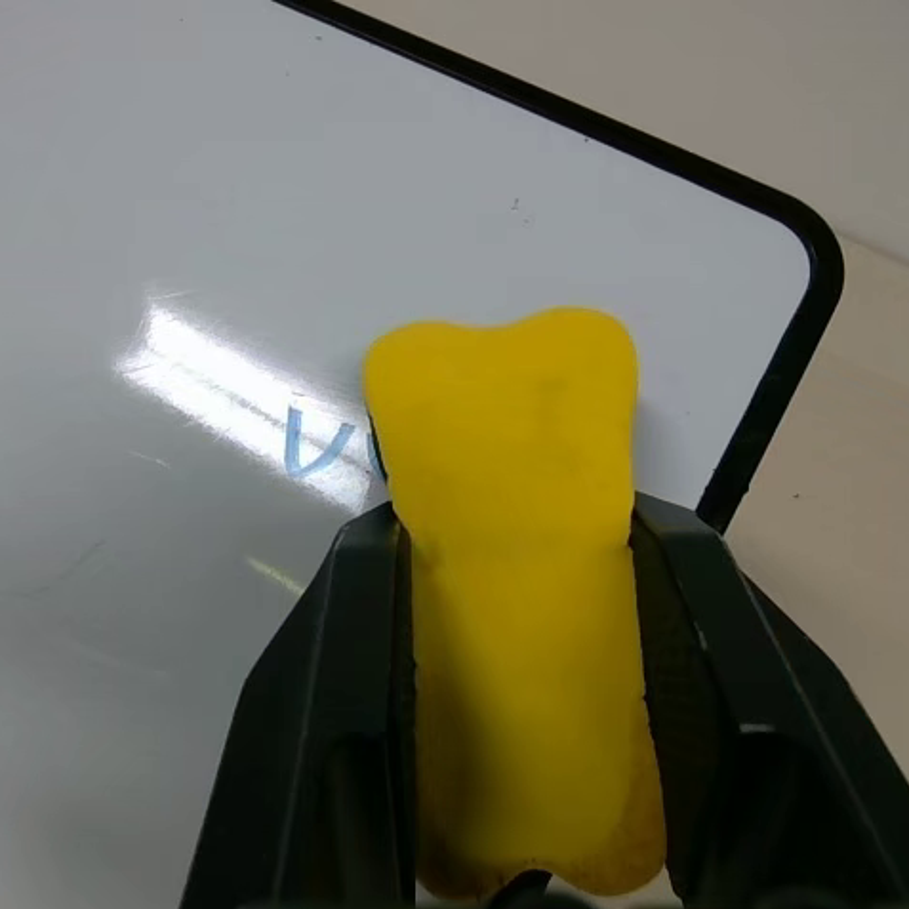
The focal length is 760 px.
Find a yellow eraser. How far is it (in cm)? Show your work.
Location: (504, 424)
Edge pixels: (497, 328), (529, 868)
Apparent size = √((529 − 497)² + (868 − 328)²) = 541 px
Actual size ≈ 6.6 cm
Depth = focal length × actual size ÷ apparent size = 760 × 6.6 ÷ 541 = 9.3 cm
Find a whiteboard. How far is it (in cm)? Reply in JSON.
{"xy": [105, 553], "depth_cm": 11.4}
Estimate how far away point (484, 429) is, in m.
0.09
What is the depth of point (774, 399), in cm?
11.4
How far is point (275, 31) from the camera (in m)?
0.13
